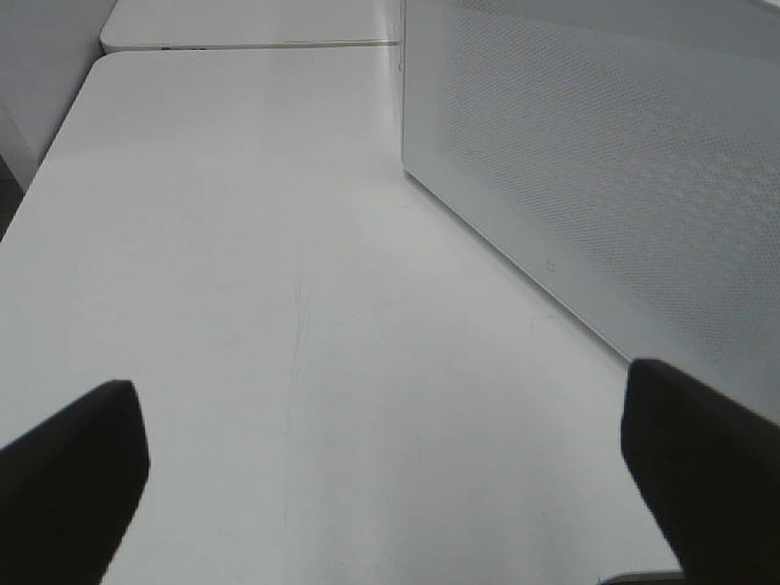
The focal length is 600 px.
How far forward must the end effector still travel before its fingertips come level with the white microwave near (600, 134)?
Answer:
about 9.1 inches
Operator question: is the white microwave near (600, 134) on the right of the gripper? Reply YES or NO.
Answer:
YES
